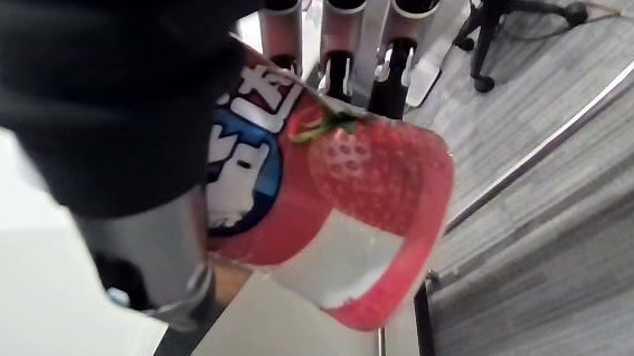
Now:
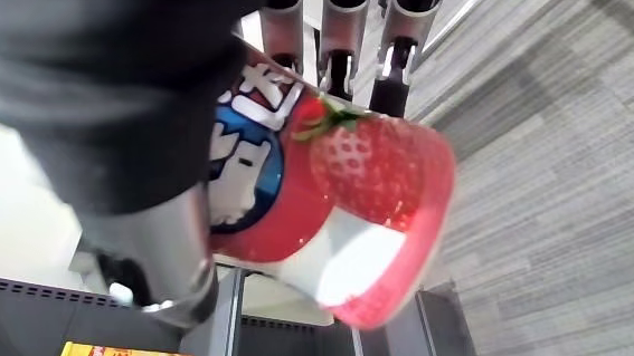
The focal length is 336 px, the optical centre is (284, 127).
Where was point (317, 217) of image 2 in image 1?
moved
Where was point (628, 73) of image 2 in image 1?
out of view
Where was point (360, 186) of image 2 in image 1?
moved
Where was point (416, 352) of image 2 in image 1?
out of view
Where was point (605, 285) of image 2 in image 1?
out of view
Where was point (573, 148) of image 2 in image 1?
out of view
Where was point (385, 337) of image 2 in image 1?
out of view
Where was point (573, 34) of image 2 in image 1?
out of view
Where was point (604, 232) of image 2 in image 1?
out of view
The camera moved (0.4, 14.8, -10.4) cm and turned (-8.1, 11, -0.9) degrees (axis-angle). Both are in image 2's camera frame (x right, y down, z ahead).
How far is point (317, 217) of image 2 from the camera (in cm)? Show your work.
In image 1: it moved, so can't triangulate
Depth by eye ≈ 8.6 cm
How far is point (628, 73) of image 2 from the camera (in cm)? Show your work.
In image 1: out of view, so can't triangulate
Depth by eye ≈ 61.0 cm
